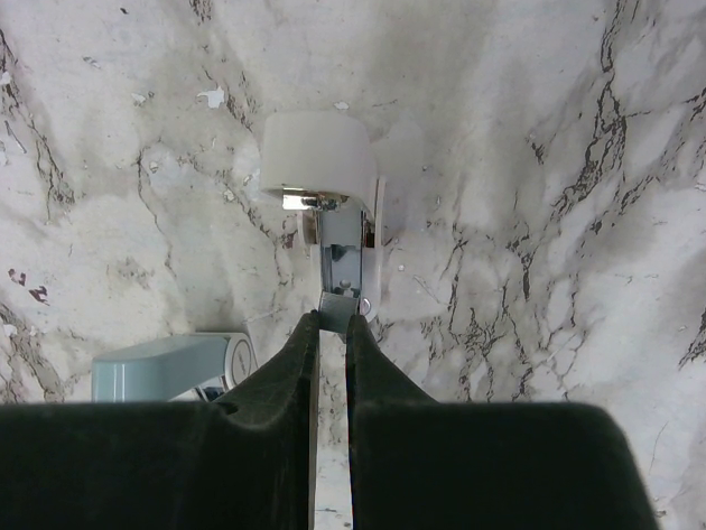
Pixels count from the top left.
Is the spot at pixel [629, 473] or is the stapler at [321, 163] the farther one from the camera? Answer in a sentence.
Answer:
It would be the stapler at [321, 163].
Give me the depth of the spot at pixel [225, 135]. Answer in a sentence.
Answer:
The camera is 156mm from the spot at pixel [225, 135].
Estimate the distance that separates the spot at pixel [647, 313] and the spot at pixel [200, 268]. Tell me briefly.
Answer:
Straight line: 182mm.
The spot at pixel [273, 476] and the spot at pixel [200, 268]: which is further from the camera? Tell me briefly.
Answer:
The spot at pixel [200, 268], by depth.
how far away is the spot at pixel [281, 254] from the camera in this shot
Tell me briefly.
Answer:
Close to 178mm.
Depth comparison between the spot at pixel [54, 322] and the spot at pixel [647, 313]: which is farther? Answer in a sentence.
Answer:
The more distant is the spot at pixel [54, 322].
